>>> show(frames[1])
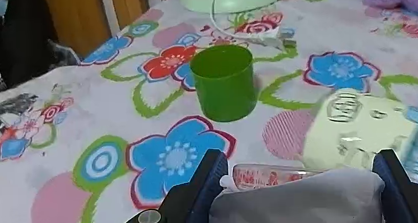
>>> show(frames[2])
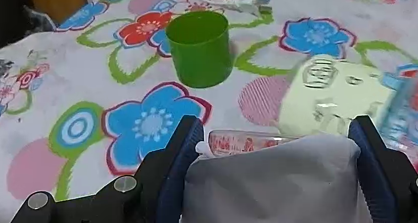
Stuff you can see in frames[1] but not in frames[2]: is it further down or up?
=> up
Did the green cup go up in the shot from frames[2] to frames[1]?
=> no
